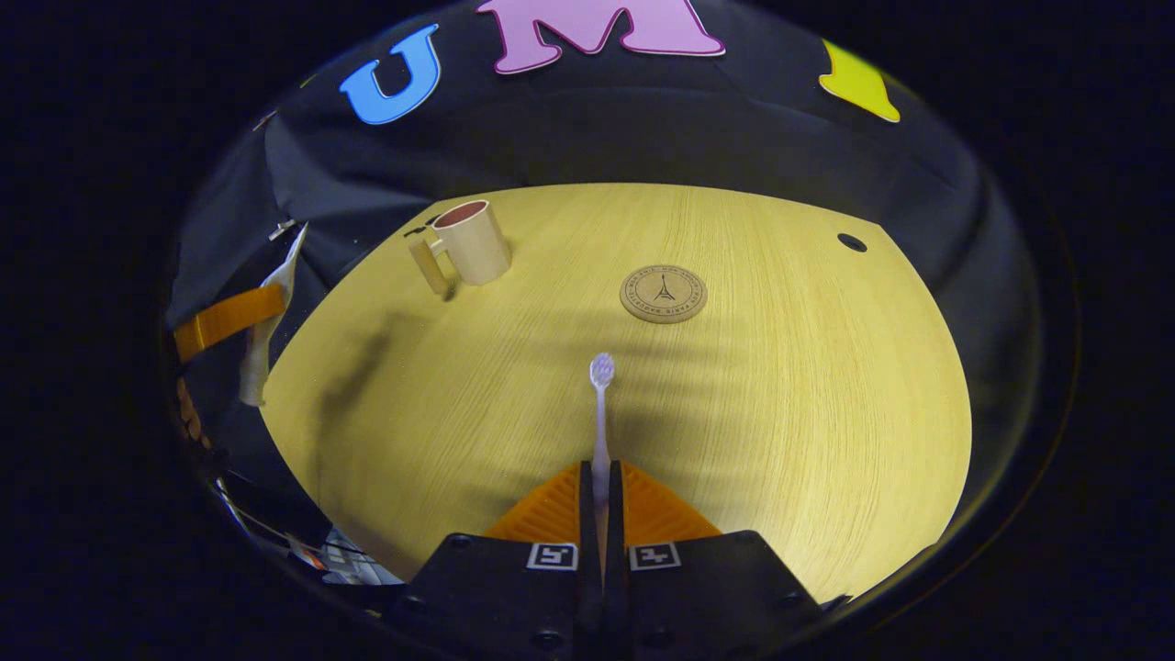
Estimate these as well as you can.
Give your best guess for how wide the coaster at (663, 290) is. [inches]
roughly 3.5 inches
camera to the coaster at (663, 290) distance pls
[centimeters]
Estimated at 29.9 centimeters.
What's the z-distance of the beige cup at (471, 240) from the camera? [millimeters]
Roughly 302 millimeters from the viewpoint.
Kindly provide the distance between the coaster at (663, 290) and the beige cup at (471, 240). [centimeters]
~22.2 centimeters
